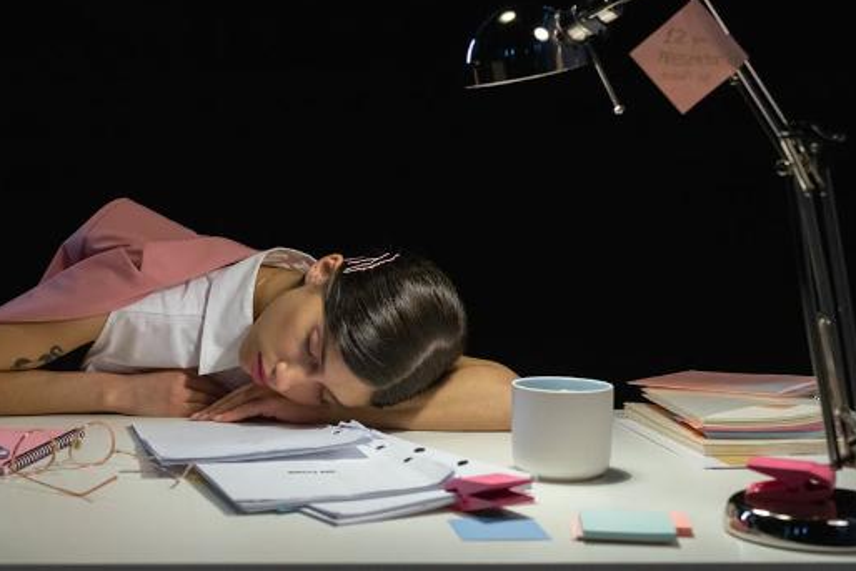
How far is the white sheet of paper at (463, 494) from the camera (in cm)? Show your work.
Edge pixels: (301, 508), (531, 484)
Physical span ~ 20.8 cm
Span in the image = sqrt((531 - 301)**2 + (508 - 484)**2) = 231 px
Focal length ~ 3230 px
Distance from the camera = focal length * physical span / span in the image = 3230 * 20.8 / 231 = 290.8 cm
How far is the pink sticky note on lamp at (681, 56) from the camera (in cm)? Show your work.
Edge pixels: (655, 86), (723, 28)
Physical span ~ 8.1 cm
Span in the image = sqrt((723 - 655)**2 + (86 - 28)**2) = 89 px
Distance from the camera = focal length * physical span / span in the image = 3230 * 8.1 / 89 = 294.0 cm
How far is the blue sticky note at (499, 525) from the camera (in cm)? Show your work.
Edge pixels: (450, 527), (541, 526)
Physical span ~ 8.1 cm
Span in the image = sqrt((541 - 450)**2 + (527 - 526)**2) = 91 px
Distance from the camera = focal length * physical span / span in the image = 3230 * 8.1 / 91 = 287.5 cm
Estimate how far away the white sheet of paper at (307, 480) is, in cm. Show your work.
Edge pixels: (207, 483), (452, 474)
Physical span ~ 22.8 cm
Span in the image = sqrt((452 - 207)**2 + (483 - 474)**2) = 245 px
Distance from the camera = focal length * physical span / span in the image = 3230 * 22.8 / 245 = 300.6 cm
